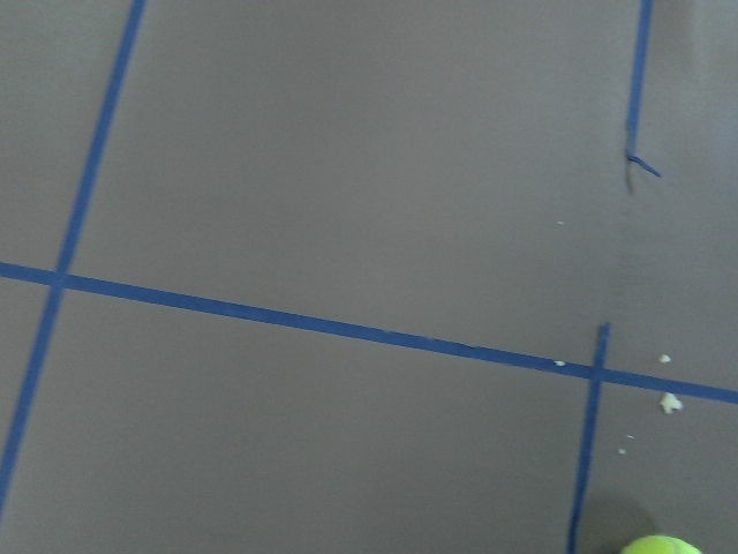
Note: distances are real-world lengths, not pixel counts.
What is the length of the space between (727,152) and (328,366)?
1.221ft

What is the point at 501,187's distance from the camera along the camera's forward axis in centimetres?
41.9

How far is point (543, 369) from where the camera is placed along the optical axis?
16.03 inches

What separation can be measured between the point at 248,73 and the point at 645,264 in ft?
1.128

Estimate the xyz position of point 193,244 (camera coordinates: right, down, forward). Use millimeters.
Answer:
(-128, -26, 389)

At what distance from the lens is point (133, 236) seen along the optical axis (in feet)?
1.265

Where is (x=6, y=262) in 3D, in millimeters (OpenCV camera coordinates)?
(-255, -12, 375)

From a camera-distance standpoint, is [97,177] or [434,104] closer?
[97,177]

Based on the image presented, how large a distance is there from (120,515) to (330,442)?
0.150m

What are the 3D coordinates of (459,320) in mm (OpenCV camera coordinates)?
(68, 31, 404)

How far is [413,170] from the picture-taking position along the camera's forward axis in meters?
0.413

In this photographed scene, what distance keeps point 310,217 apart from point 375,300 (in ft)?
0.258

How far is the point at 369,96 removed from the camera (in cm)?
41.6

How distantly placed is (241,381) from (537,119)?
0.306 meters

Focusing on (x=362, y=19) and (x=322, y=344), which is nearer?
(x=322, y=344)

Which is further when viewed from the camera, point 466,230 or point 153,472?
point 466,230

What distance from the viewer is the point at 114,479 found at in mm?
367

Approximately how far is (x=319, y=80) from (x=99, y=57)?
0.537 ft

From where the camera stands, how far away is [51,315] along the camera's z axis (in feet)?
1.227

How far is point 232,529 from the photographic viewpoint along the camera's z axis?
0.372 metres

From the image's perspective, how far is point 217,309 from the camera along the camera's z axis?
386 millimetres
